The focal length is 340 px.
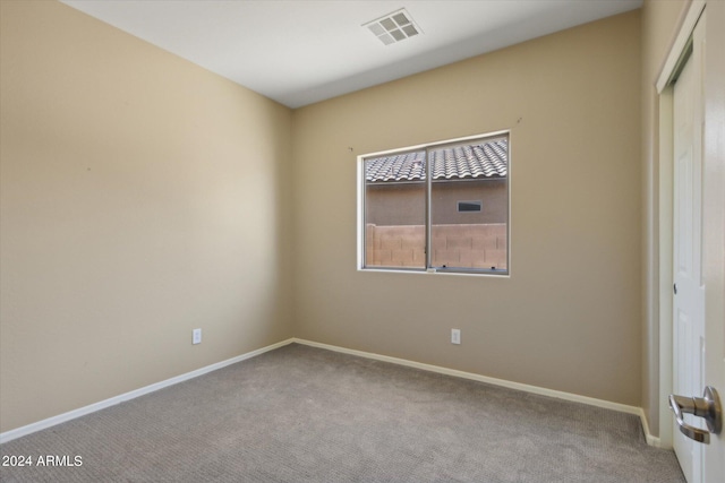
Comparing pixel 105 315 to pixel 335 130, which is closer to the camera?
pixel 105 315

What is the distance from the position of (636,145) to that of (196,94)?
3464 millimetres

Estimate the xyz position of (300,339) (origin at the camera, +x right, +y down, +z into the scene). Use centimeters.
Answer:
(-72, 115, 401)

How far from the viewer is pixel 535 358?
105 inches

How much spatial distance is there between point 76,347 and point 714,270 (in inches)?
125

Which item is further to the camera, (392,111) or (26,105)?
(392,111)

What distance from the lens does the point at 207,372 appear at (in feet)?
10.2

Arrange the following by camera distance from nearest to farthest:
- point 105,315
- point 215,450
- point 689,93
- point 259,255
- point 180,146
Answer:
1. point 689,93
2. point 215,450
3. point 105,315
4. point 180,146
5. point 259,255

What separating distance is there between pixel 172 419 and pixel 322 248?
206 cm

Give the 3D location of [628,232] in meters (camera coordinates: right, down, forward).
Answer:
(1.80, -0.06, 2.33)

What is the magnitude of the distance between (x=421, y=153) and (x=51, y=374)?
10.9 feet

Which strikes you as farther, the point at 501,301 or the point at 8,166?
the point at 501,301

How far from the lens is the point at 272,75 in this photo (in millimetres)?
3256

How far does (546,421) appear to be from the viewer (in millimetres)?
2242

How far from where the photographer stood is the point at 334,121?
3732 mm

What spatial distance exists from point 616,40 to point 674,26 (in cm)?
101

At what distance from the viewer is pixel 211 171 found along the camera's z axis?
3199 mm

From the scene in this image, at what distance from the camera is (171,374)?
114 inches

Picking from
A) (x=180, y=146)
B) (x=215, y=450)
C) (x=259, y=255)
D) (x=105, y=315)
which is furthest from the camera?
(x=259, y=255)

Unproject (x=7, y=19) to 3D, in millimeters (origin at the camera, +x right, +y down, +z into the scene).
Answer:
(-2111, -1320, 2043)

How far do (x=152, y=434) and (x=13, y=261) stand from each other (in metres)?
1.34

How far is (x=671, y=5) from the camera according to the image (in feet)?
5.21

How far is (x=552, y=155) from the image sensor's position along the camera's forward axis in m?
2.57
